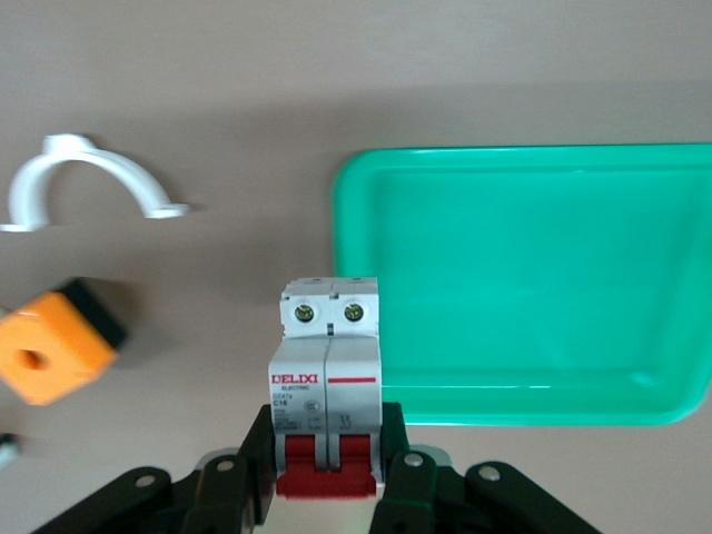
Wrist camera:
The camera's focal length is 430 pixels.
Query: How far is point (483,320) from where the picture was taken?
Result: 0.402 m
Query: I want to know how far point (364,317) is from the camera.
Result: 0.158 m
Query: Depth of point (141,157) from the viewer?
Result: 0.351 m
